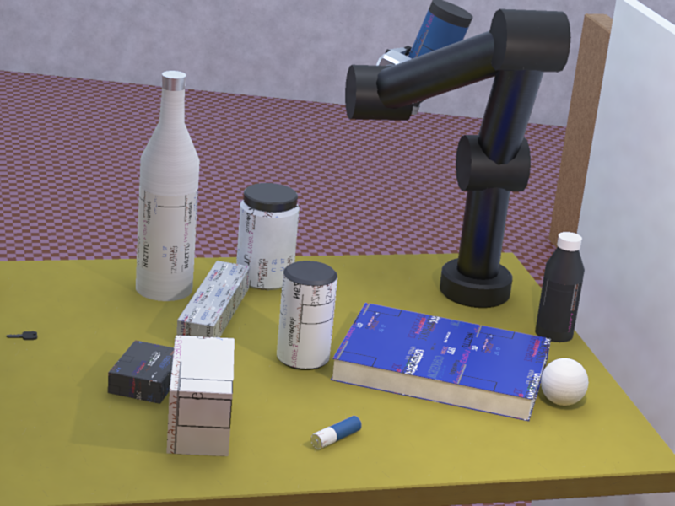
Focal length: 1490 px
distance from point 443,127 to the jar near 267,233: 10.4 feet
distance from the bottle near 168,201 to point 549,288: 1.7 feet
distance from the box near 143,372 to point 364,385: 0.9 feet
distance from point 127,356 to point 180,97: 1.1 feet
distance from point 59,247 to point 531,266: 4.2 feet
the bottle near 168,201 depth estimate: 6.3 feet
measured depth of the jar near 267,233: 6.5 feet
